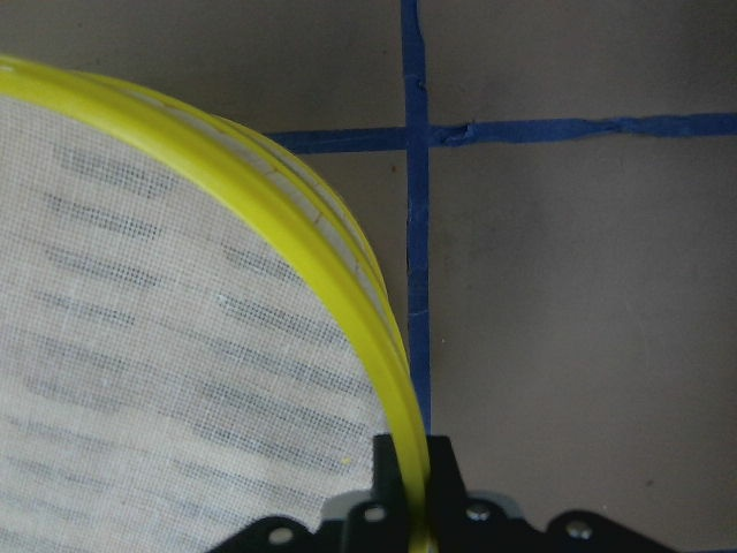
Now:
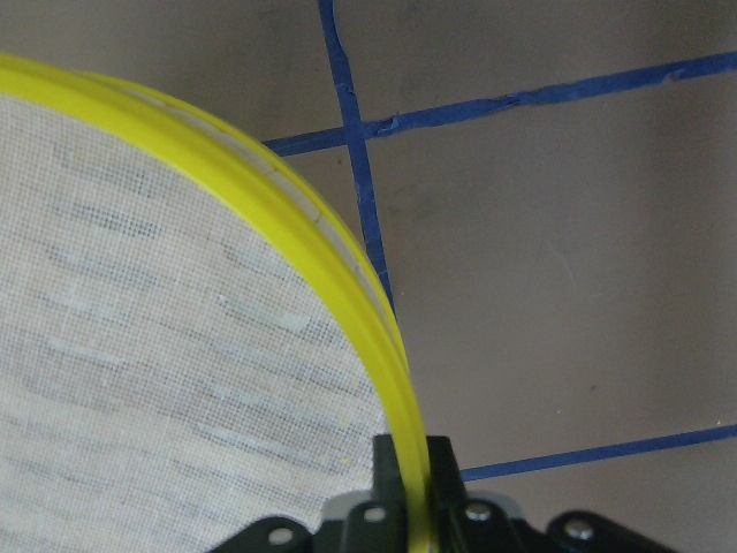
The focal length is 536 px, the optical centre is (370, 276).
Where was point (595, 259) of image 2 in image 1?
[678, 330]
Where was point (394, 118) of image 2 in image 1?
[469, 126]
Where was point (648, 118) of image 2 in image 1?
out of view
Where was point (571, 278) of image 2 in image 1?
[647, 348]
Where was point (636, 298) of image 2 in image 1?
[717, 383]
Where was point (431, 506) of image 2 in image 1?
on the gripper
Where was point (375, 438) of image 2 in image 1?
moved
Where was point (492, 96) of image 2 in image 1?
[589, 117]
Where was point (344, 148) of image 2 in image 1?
[402, 153]
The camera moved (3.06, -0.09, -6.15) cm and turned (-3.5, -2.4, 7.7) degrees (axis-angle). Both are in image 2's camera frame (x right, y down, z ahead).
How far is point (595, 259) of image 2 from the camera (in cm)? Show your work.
Same point in image 1: (678, 330)
Lens distortion: small
Corrected for the turn = (678, 330) rotated by (3.5, 2.4, -7.7) degrees = (710, 254)
Disparity in x = 710 - 595 = 115 px
Pixels from centre = 710 - 370 = 340 px
Depth = (focal length · move right - pixels from centre · move ahead) / disparity = (536 · 3.06 - 340 · (-6.15)) / 115 = (1640.16 - (-2091)) / 115 = 3731.16 / 115 = 32.4 cm
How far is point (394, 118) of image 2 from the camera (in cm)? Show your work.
Same point in image 1: (469, 126)
Lens distortion: small
Corrected for the turn = (469, 126) rotated by (3.5, 2.4, -7.7) degrees = (471, 75)
Disparity in x = 471 - 394 = 77 px
Pixels from centre = 471 - 370 = 101 px
Depth = (focal length · move right - pixels from centre · move ahead) / disparity = (536 · 3.06 - 101 · (-6.15)) / 77 = (1640.16 - (-621.15)) / 77 = 2261.31 / 77 = 29.4 cm
